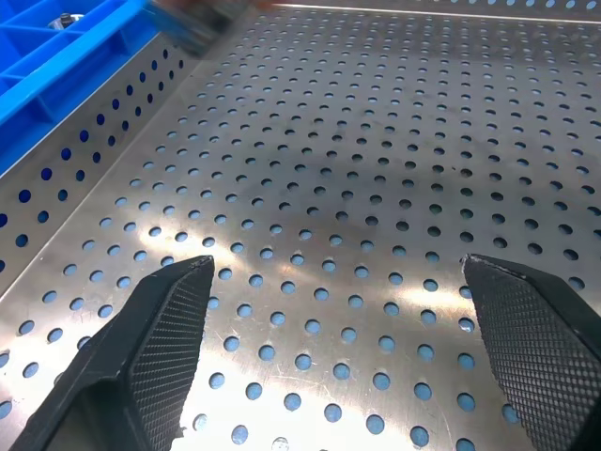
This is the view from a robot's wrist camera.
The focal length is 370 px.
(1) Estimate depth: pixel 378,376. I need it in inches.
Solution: 5.7 in
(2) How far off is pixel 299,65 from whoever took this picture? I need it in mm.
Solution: 296 mm
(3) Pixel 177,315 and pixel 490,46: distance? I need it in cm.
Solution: 32.8 cm
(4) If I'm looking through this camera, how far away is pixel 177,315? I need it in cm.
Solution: 7.5 cm
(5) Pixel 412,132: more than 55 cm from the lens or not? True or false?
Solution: False
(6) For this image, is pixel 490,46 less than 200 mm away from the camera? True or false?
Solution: False
